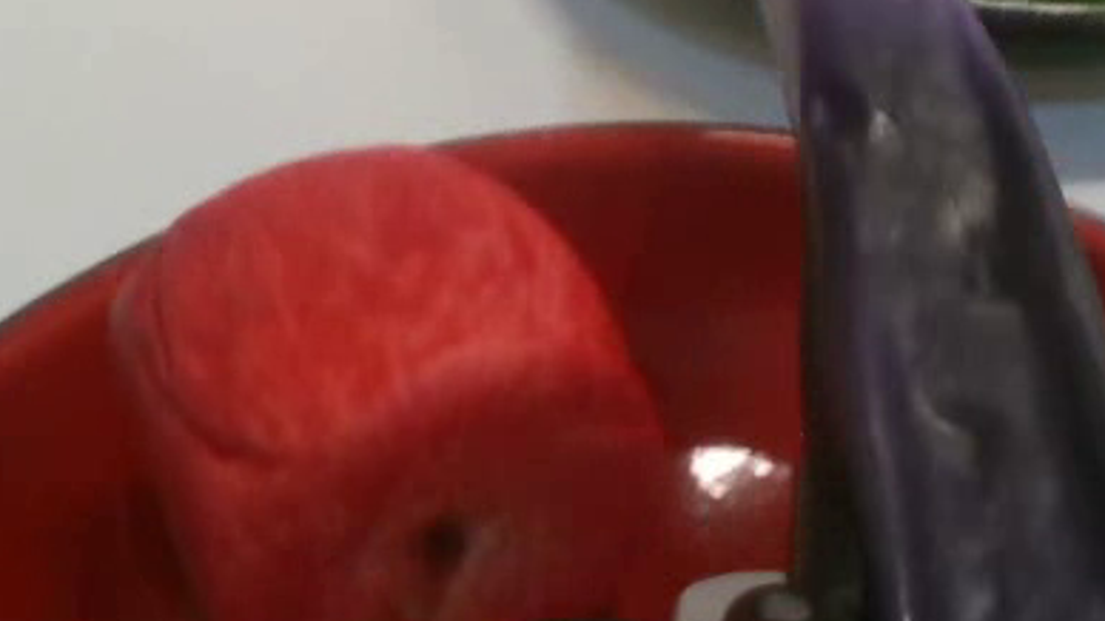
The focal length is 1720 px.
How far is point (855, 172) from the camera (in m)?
0.179
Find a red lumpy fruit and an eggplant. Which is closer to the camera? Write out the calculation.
Red lumpy fruit: pixel (408, 440), depth ≈ 21.4 cm
Eggplant: pixel (978, 431), depth ≈ 16.3 cm
Comparison: 16.3 < 21.4
Answer: eggplant
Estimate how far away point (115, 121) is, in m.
0.352
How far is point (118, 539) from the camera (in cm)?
26.2
